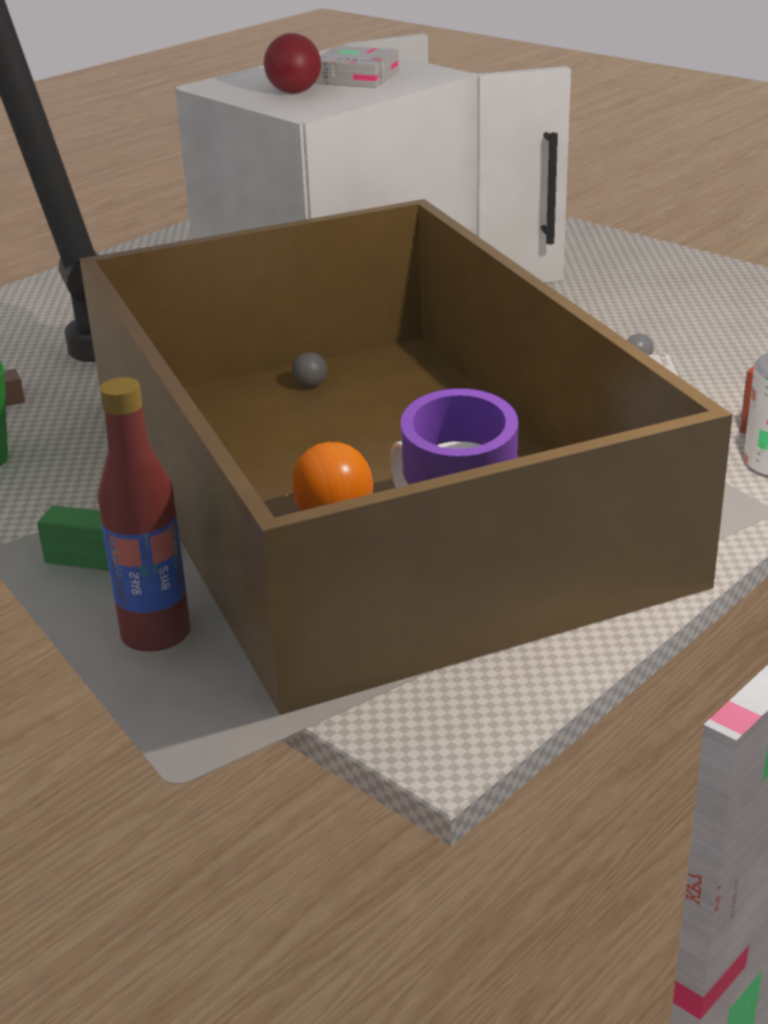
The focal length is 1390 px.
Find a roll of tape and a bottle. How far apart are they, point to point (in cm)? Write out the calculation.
Roll of tape: pixel (456, 425), depth: about 117.9 cm
Bottle: pixel (140, 528), depth: about 109.3 cm
Difference in the image plane: about 26.8 cm
Depth difference = 117.9 - 109.3 = 8.6 cm
Straight-line distance = sqrt(difference in the image plane^2 + depth difference^2) = sqrt(26.8^2 + 8.6^2) = 28.1 cm
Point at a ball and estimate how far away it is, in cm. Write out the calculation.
Location: (309, 370)
Opposite edges: (309, 352), (309, 387)
Size in pixels = 387 - 352 = 35 px
True size: about 3.9 cm
Distance from the camera = focal length * true size / size in pixels = 1390 * 3.9 / 35 = 154.9 cm
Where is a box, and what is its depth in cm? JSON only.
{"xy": [358, 66], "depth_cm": 161.5}
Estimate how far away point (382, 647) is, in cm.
108.8
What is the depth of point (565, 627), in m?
1.16
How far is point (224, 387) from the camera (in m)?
1.57
